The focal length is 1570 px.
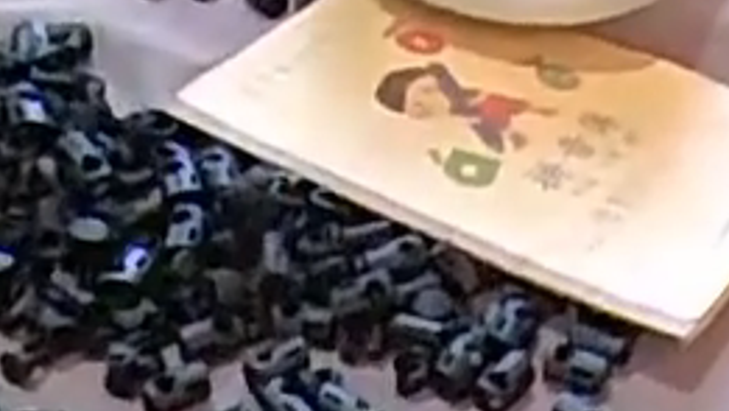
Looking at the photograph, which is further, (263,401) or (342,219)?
(342,219)

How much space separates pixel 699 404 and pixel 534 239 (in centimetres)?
8.0

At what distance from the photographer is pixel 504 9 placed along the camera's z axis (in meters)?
0.614

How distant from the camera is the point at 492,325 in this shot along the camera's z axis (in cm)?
49.6

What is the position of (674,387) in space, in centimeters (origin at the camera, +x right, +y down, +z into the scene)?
(9.7, 5.7, 48.9)

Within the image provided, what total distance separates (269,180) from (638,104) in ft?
0.491

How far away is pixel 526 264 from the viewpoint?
0.509 metres

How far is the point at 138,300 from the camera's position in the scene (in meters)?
0.490

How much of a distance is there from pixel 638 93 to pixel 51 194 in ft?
0.722

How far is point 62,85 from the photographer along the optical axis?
0.557 m

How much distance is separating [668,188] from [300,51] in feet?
0.496

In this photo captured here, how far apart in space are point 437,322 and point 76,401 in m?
0.110

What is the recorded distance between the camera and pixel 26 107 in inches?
21.33

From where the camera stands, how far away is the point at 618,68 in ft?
1.985

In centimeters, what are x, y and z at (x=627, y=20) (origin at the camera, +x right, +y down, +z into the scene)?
(10.5, -7.4, 62.2)

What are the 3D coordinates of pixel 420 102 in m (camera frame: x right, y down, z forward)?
(0.021, -0.038, 0.583)

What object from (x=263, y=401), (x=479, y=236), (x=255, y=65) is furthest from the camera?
(x=255, y=65)

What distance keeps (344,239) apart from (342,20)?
0.447 feet

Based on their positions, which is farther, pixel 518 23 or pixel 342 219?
pixel 518 23

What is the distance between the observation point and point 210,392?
18.86 inches

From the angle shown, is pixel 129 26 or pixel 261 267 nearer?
pixel 261 267

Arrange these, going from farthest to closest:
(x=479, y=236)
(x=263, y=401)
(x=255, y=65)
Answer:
(x=255, y=65)
(x=479, y=236)
(x=263, y=401)

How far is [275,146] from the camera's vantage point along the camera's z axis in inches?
21.91
